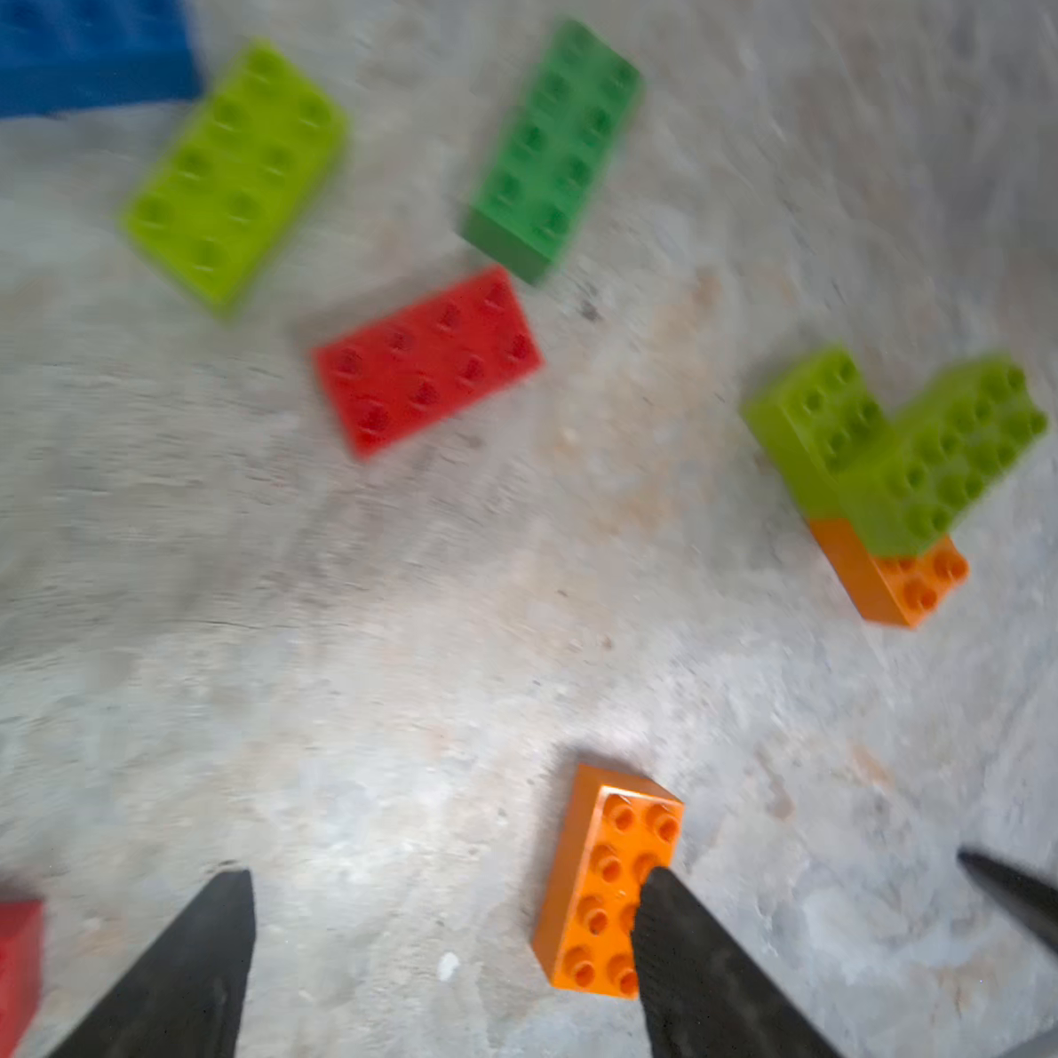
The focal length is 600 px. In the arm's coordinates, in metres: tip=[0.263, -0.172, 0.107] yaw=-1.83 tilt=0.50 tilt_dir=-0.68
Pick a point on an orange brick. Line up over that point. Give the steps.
Orange brick: pixel (625, 815)
Where the gripper would land: (380, 713)
Error right in the image ~ 0.079 m
Error up in the image ~ -0.033 m
Image right, in the arm's axes = (cos(yaw), sin(yaw)) = (cos(-1.83), sin(-1.83)) = (-0.256, -0.967)
Image up, in the arm's axes = (-sin(yaw), cos(yaw)) = (0.967, -0.256)
Move = error right * image right + error up * image up = 0.079 * (-0.256, -0.967) + (-0.033) * (0.967, -0.256) = (-0.052, -0.068) m
Goal = tip + move = (0.263, -0.172) + (-0.052, -0.068) = (0.211, -0.240) m
Length of the move = sqrt((-0.052)**2 + (-0.068)**2) = 0.086 m
Lined up to begin with (within 0.02 m)? 0.086 >= 0.02, so no
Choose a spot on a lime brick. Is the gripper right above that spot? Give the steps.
Lime brick: pixel (223, 197)
Where the gripper would land: (380, 713)
Error right in the image ~ -0.043 m
Error up in the image ~ 0.138 m
Image right, in the arm's axes = (cos(yaw), sin(yaw)) = (cos(-1.83), sin(-1.83)) = (-0.256, -0.967)
Image up, in the arm's axes = (-sin(yaw), cos(yaw)) = (0.967, -0.256)
Move = error right * image right + error up * image up = -0.043 * (-0.256, -0.967) + 0.138 * (0.967, -0.256) = (0.144, 0.006) m
Goal = tip + move = (0.263, -0.172) + (0.144, 0.006) = (0.407, -0.166) m
Length of the move = sqrt(0.144**2 + 0.006**2) = 0.144 m
Lined up (within 0.02 m)? 0.144 >= 0.02, so no
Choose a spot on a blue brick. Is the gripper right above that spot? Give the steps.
Blue brick: pixel (39, 52)
Where the gripper would land: (380, 713)
Error right in the image ~ -0.086 m
Error up in the image ~ 0.169 m
Image right, in the arm's axes = (cos(yaw), sin(yaw)) = (cos(-1.83), sin(-1.83)) = (-0.256, -0.967)
Image up, in the arm's axes = (-sin(yaw), cos(yaw)) = (0.967, -0.256)
Move = error right * image right + error up * image up = -0.086 * (-0.256, -0.967) + 0.169 * (0.967, -0.256) = (0.185, 0.040) m
Goal = tip + move = (0.263, -0.172) + (0.185, 0.040) = (0.448, -0.132) m
Length of the move = sqrt(0.185**2 + 0.040**2) = 0.189 m
Lined up (within 0.02 m)? 0.189 >= 0.02, so no
